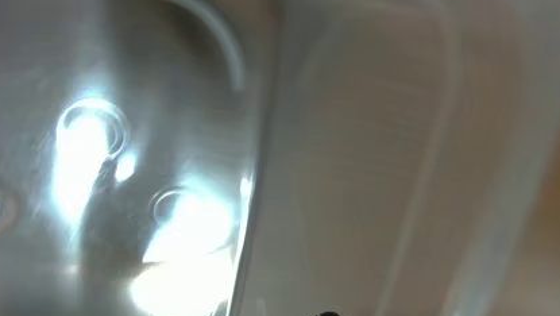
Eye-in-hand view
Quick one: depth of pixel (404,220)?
About 18.6 cm.
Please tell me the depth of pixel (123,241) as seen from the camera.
About 16.1 cm.
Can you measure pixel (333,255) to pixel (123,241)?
About 8.5 cm.
